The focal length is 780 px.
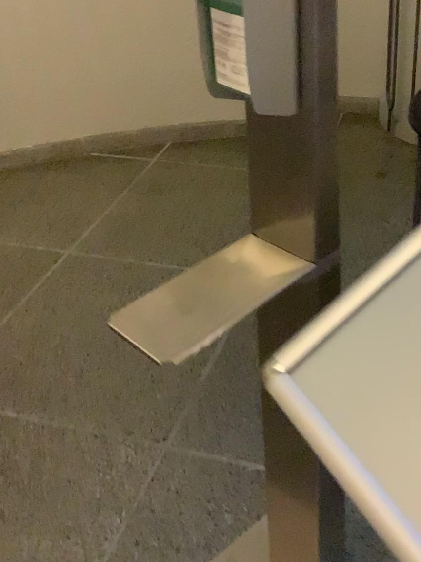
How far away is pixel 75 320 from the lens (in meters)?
2.38

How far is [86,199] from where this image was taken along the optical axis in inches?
118

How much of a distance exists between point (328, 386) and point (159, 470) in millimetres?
1243

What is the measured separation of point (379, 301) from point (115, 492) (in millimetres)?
1261

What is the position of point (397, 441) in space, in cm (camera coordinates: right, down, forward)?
(15, 13, 63)

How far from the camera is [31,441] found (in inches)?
78.1

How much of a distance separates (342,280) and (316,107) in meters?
0.93

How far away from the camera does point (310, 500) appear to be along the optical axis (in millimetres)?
1396

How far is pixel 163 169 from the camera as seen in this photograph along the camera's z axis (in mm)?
3166

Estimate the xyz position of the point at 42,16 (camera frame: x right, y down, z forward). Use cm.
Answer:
(-65, -103, 300)

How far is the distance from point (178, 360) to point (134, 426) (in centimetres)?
110

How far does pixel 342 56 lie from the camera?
3462 millimetres

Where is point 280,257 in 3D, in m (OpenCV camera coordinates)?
(0.10, -0.03, 1.07)

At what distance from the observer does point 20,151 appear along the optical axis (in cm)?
328

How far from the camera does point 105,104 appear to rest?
3.27 meters

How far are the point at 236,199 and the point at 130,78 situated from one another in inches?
29.5

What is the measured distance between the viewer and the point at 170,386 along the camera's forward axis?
210 cm
